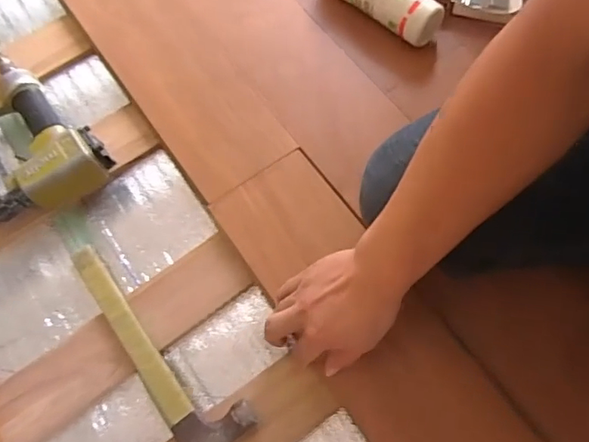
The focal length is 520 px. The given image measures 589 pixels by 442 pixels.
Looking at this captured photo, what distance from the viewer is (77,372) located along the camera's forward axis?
0.585 meters

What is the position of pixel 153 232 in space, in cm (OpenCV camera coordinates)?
(-18.0, 1.5, 65.8)

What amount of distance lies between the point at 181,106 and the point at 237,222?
191 millimetres

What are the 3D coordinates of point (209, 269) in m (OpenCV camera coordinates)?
(-0.102, 0.059, 0.623)

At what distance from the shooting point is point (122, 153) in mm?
700

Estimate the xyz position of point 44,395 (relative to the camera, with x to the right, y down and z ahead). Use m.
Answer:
(-0.282, 0.197, 0.579)

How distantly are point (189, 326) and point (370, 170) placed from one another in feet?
0.919

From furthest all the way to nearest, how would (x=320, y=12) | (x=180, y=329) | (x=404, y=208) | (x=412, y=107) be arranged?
(x=320, y=12) > (x=412, y=107) > (x=180, y=329) > (x=404, y=208)

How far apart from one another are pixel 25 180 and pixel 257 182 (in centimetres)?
28.0

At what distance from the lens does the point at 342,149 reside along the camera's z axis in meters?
0.663

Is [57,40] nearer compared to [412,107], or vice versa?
[412,107]

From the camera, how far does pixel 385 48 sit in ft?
2.379

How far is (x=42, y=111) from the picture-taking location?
2.304 feet

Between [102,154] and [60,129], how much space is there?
6.9 cm

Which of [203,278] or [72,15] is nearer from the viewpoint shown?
[203,278]

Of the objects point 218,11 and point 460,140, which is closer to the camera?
point 460,140

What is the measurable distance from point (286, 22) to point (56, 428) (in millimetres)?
616

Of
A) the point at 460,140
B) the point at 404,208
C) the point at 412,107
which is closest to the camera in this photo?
the point at 460,140

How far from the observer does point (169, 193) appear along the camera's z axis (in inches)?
26.72

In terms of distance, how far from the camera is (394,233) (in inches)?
17.20

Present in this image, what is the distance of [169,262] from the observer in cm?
64.2

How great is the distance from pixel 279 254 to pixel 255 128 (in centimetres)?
17.4

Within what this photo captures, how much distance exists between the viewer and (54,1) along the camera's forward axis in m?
0.835
